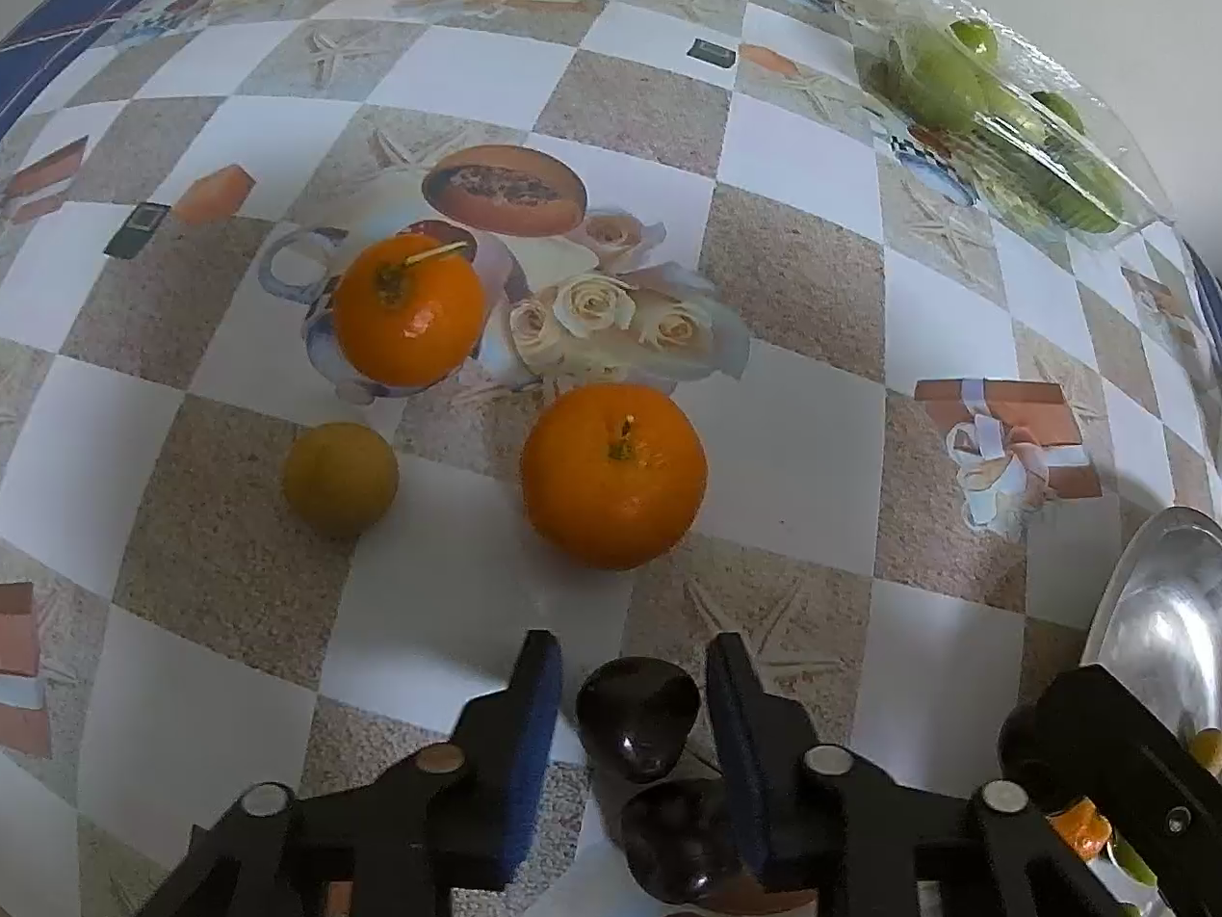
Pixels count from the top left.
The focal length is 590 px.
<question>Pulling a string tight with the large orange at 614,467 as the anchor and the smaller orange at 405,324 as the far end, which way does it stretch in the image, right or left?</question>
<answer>Left.</answer>
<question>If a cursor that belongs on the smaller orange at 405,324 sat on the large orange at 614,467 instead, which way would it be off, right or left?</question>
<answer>Right.</answer>
